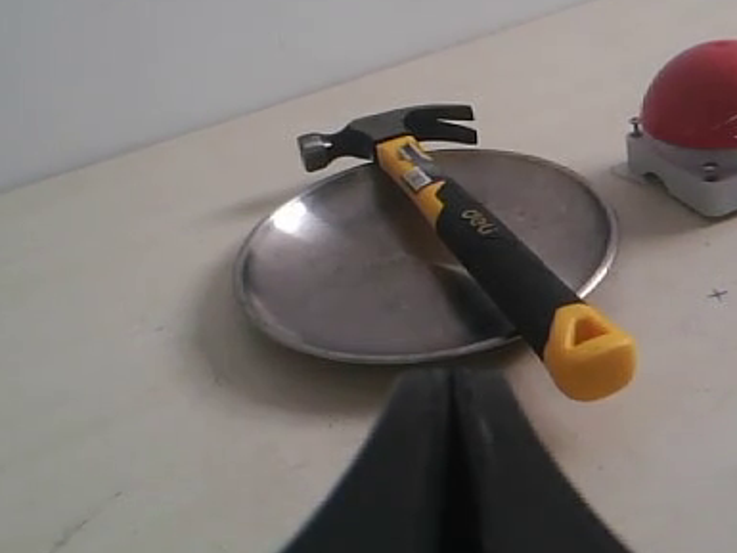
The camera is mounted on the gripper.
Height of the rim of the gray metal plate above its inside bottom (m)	0.014
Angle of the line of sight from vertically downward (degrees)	56
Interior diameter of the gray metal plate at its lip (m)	0.186
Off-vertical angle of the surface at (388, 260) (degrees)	88
